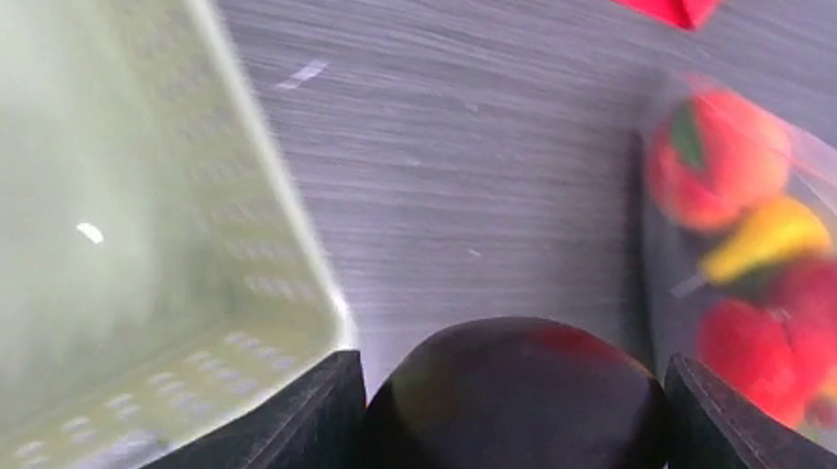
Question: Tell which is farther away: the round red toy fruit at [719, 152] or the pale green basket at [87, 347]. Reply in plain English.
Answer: I'd go with the round red toy fruit.

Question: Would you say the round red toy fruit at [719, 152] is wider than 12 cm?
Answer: No

